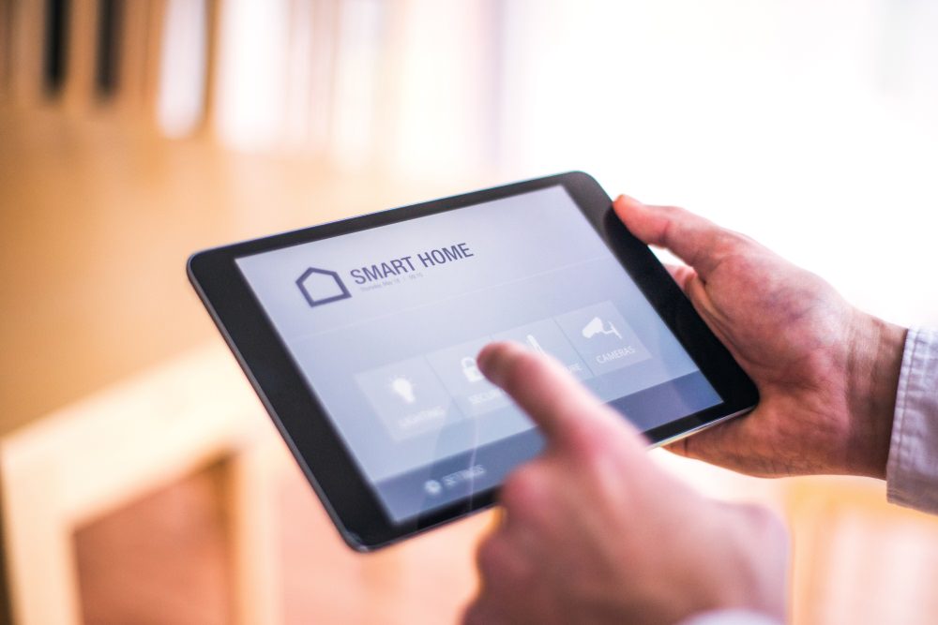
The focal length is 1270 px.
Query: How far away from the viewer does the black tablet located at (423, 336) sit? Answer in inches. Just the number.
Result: 20.8
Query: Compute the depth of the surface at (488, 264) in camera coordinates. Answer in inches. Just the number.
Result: 22.0
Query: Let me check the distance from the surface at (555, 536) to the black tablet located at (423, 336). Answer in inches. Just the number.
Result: 5.0
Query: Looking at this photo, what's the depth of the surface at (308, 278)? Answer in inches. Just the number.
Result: 20.7
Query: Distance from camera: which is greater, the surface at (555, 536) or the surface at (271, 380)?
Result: surface at (271, 380)
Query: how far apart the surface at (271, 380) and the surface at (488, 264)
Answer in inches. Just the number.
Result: 4.5
